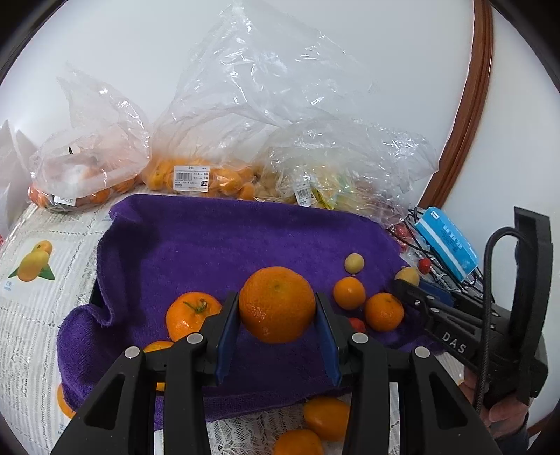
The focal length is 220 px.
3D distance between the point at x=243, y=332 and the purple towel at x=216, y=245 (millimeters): 103
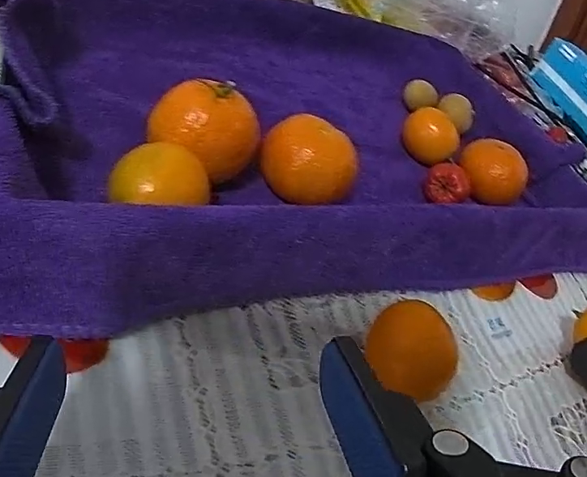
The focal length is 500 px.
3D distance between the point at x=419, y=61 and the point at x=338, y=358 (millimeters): 332
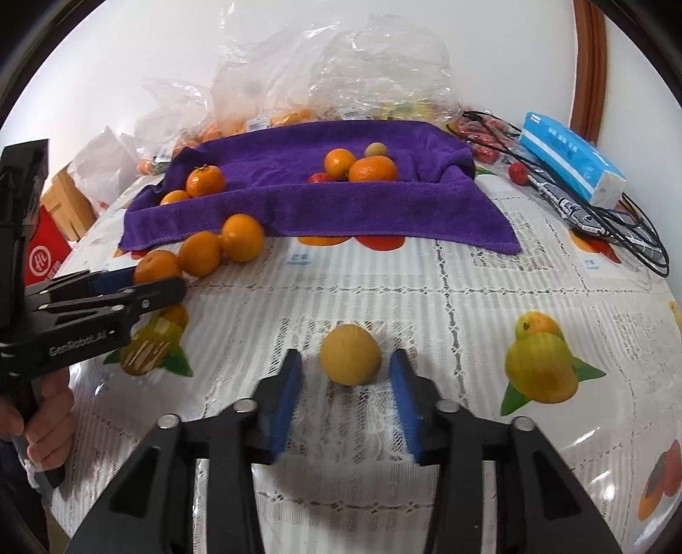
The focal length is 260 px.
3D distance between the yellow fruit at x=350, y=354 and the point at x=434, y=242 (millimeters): 115
